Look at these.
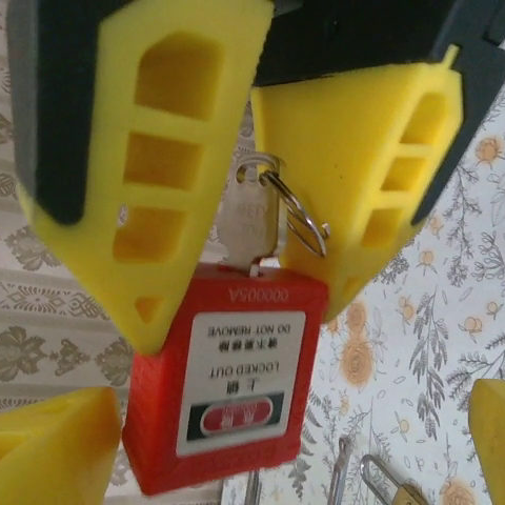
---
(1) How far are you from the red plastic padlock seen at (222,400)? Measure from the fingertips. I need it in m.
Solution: 0.018 meters
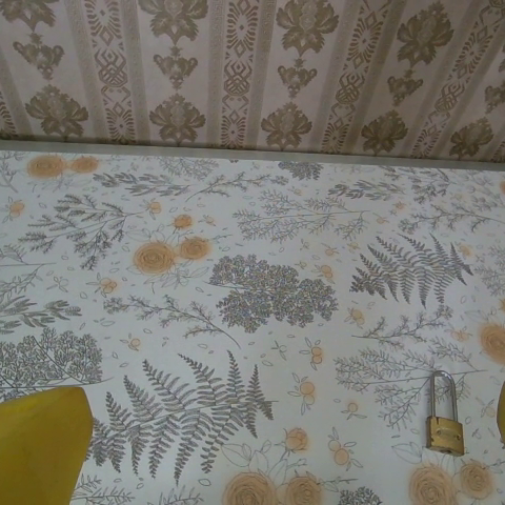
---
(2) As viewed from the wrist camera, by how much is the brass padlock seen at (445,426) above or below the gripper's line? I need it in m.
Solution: Down 0.215 meters
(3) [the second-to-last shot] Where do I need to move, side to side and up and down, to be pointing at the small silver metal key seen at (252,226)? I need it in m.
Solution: Left 0.009 meters, up 0.038 meters
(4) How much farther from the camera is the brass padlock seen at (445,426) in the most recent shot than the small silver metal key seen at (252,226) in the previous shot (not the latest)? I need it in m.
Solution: 0.261 meters
